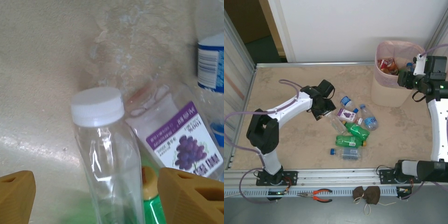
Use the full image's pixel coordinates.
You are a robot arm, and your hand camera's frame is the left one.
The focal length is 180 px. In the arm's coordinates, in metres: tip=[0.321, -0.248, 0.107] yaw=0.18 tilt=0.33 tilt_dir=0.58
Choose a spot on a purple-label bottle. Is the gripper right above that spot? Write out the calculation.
Purple-label bottle: at (179, 140)
Where the gripper would land: (66, 118)
Offset right in the image ≈ 0.095 m
Offset up in the image ≈ -0.015 m
Image right, in the arm's axes = (cos(yaw), sin(yaw)) = (cos(0.18), sin(0.18)) = (0.984, 0.179)
Image up, in the arm's axes = (-sin(yaw), cos(yaw)) = (-0.179, 0.984)
Move = offset right × image right + offset up × image up = 0.095 × (0.984, 0.179) + (-0.015) × (-0.179, 0.984) = (0.096, 0.002) m
Target = tip + move = (0.321, -0.248) + (0.096, 0.002) = (0.417, -0.246) m
Distance to move = √(0.096² + 0.002²) = 0.096 m
Lined up (within 0.02 m)? 0.096 ≥ 0.02, so no
